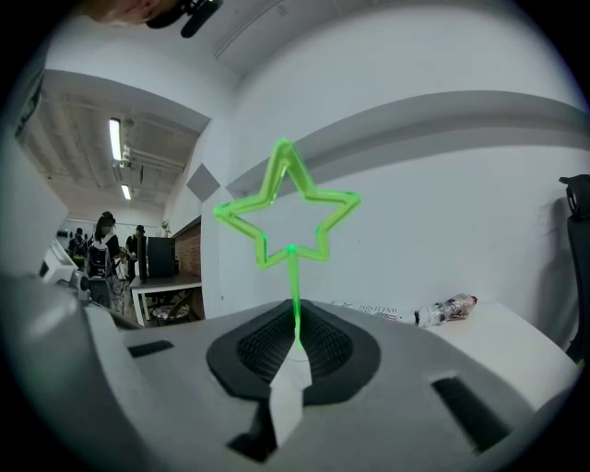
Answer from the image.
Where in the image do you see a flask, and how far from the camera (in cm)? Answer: Not in the image.
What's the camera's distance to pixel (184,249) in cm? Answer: 209.2
